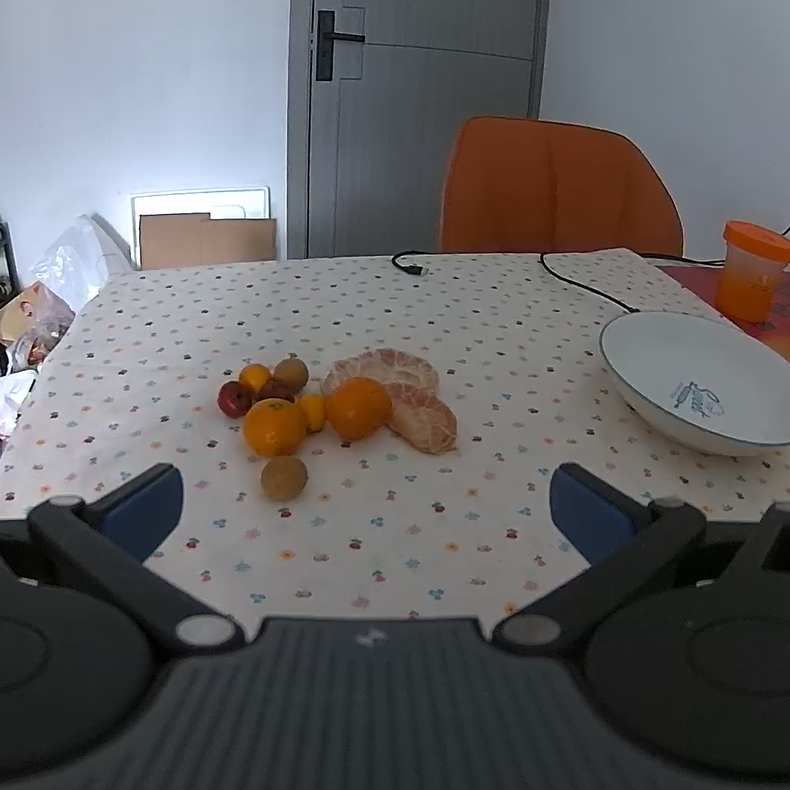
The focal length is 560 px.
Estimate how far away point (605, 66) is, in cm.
141.2
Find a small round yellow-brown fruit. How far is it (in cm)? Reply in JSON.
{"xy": [286, 476], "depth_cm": 31.0}
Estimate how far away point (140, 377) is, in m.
0.416
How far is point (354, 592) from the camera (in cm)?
25.8
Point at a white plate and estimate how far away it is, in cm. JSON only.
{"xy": [718, 391], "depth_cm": 42.1}
